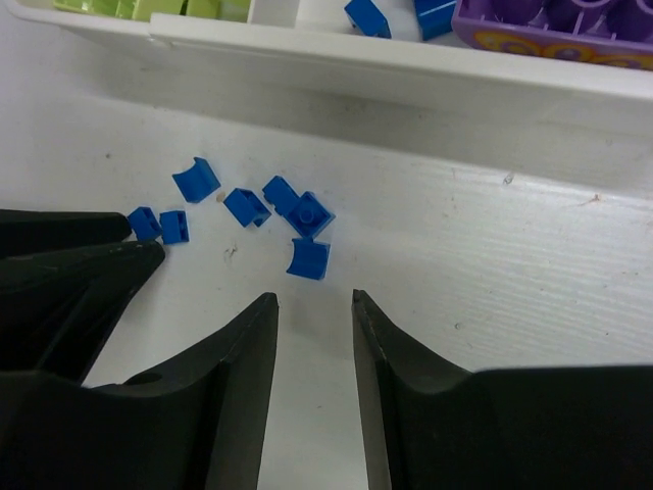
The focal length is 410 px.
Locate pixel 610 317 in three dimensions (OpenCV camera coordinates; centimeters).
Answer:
(11.0, 2.7, 15.5)

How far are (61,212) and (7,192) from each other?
3.26 inches

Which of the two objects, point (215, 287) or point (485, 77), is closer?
point (485, 77)

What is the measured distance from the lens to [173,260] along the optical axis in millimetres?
205

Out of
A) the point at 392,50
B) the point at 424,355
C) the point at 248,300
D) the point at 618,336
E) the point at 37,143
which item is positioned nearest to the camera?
the point at 424,355

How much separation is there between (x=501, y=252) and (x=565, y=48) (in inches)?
3.21

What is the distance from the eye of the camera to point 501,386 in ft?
0.109

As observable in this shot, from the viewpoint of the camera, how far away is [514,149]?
16.1 centimetres

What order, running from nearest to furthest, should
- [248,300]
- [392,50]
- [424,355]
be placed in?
[424,355] → [392,50] → [248,300]

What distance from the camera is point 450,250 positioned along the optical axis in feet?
0.556

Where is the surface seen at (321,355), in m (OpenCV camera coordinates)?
(-0.003, 0.050, 0.187)

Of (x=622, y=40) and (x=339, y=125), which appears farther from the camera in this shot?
(x=339, y=125)

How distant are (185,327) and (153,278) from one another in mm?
31

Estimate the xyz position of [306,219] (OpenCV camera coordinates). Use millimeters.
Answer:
(-10, -12, 176)

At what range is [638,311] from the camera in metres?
0.153

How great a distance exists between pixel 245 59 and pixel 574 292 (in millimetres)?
153

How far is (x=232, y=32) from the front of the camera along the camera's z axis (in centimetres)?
12.2

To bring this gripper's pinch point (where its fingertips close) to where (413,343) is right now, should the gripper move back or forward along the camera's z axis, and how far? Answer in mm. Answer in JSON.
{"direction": "back", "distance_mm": 55}

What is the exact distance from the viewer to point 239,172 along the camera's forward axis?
193mm

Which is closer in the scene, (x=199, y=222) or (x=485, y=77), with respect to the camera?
(x=485, y=77)

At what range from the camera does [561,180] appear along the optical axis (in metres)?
0.157

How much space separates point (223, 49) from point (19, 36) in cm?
17.3

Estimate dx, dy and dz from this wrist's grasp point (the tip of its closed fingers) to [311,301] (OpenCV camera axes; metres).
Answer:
(-0.003, 0.006, 0.038)

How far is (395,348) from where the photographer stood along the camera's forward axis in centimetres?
9.0

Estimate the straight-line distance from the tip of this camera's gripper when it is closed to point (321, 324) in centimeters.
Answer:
4.0

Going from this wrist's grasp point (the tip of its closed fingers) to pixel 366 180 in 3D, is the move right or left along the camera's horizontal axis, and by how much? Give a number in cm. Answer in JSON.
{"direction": "right", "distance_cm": 2.2}

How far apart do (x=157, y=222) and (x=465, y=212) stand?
0.150 metres
